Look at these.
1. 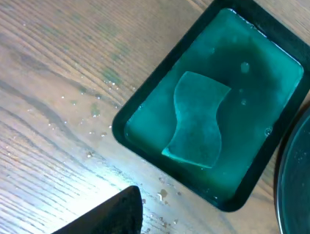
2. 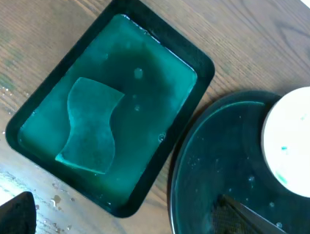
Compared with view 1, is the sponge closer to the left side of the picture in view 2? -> yes
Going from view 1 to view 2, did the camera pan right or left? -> right
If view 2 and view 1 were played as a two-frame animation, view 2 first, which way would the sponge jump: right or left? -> right
